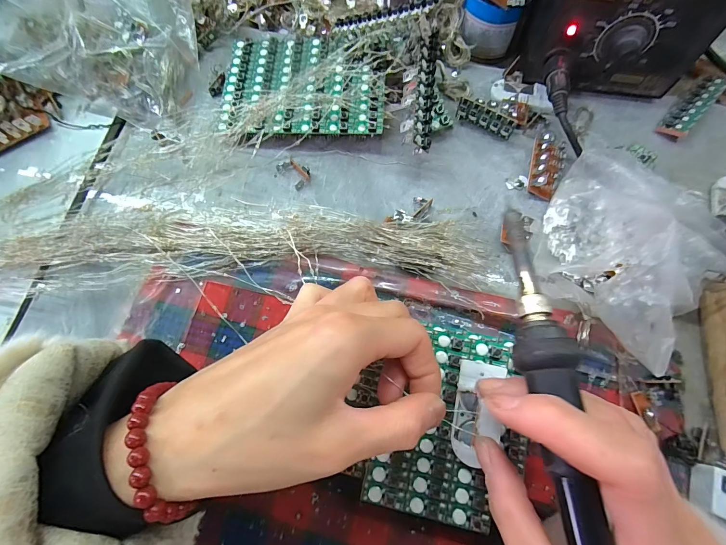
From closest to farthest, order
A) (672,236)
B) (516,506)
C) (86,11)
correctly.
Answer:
1. (516,506)
2. (672,236)
3. (86,11)

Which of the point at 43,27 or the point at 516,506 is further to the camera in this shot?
the point at 43,27

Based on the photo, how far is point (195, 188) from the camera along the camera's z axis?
0.27m

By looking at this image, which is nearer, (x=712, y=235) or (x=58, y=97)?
(x=712, y=235)

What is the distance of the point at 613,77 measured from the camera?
27.0 centimetres

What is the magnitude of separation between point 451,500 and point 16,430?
0.18 metres

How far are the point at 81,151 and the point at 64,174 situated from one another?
0.073 feet

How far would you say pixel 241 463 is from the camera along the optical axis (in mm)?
113

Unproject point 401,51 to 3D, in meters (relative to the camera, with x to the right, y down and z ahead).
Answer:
(0.030, -0.173, 0.269)

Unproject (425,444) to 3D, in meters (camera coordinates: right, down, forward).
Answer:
(0.034, 0.093, 0.186)

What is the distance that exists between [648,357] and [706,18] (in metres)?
0.23

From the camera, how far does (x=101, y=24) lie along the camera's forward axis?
10.32 inches

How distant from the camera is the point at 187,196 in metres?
0.27

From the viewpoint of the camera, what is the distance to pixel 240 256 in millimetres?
239

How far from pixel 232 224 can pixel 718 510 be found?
0.33 meters

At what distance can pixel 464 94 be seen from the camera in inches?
11.24

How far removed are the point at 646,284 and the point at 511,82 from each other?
19.2 centimetres

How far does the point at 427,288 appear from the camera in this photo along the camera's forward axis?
23.6cm

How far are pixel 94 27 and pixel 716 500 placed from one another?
0.50 metres

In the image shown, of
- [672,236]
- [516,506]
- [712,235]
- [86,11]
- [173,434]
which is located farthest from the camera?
[86,11]

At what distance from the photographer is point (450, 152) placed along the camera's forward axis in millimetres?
272

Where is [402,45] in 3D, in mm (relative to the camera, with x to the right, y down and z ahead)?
(31, -177, 268)

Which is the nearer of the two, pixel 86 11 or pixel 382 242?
pixel 382 242
